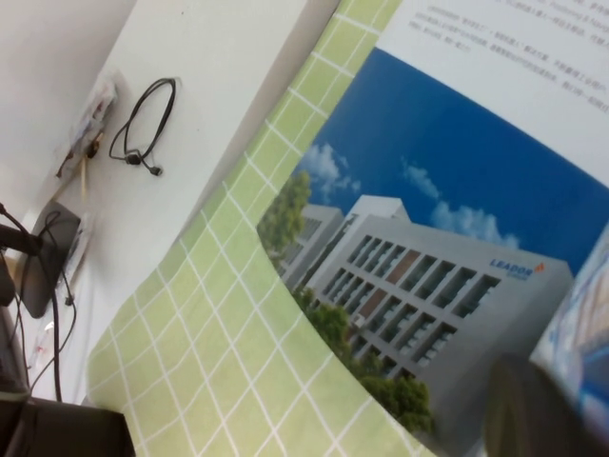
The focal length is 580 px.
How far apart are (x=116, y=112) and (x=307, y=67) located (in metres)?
0.50

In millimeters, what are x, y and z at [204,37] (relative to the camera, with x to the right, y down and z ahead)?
(-131, -270, 765)

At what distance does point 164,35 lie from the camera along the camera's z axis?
2.873 ft

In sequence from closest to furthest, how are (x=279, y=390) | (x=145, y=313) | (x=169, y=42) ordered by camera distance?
(x=279, y=390) → (x=145, y=313) → (x=169, y=42)

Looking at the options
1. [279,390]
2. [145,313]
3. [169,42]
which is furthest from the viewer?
[169,42]

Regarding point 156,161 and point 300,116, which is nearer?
point 300,116

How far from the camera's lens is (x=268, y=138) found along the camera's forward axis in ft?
1.77

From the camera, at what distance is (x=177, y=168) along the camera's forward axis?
694mm

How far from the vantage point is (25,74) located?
1.03 meters

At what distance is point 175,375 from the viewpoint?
523mm

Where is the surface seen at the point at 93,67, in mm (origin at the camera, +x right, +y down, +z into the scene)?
(-389, -325, 1079)

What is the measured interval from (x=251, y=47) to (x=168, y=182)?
0.19 m

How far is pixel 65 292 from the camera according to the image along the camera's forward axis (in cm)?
81.2

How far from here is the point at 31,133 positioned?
1084mm

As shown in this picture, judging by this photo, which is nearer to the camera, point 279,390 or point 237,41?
point 279,390

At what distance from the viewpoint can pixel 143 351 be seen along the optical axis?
22.86 inches

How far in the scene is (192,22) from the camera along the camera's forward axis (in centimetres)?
81.0

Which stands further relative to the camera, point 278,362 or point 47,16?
point 47,16

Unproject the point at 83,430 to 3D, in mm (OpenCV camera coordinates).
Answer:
(-194, 166, 512)

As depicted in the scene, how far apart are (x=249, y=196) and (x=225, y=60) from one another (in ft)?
0.80

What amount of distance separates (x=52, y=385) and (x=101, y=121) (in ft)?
1.41

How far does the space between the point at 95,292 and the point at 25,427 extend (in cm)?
28.2

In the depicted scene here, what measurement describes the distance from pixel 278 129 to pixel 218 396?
0.791ft
